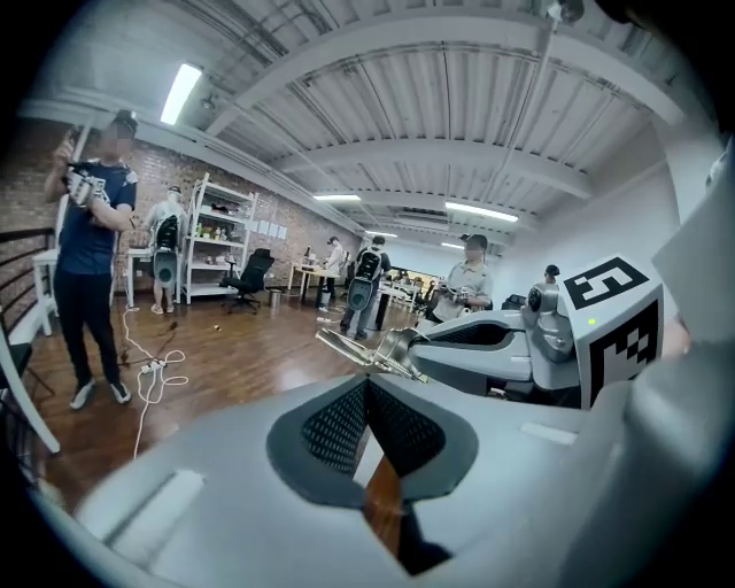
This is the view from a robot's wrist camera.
<question>Which is the closer of the two, pixel <455, 330> or pixel <418, 241>?
[A] pixel <455, 330>
[B] pixel <418, 241></question>
<answer>[A]</answer>
<question>Is pixel <325, 230> more in the foreground than pixel <256, 383>?
[A] No
[B] Yes</question>
<answer>[A]</answer>
<question>Between pixel <418, 241> and pixel <256, 383>, how far is it?
[A] 5.62m
[B] 9.60m
[C] 3.29m
[D] 1.93m</question>
<answer>[A]</answer>
<question>What's the distance to pixel <215, 342> from the camera position?
[A] 0.93m
[B] 1.48m
[C] 0.58m
[D] 2.37m</question>
<answer>[B]</answer>
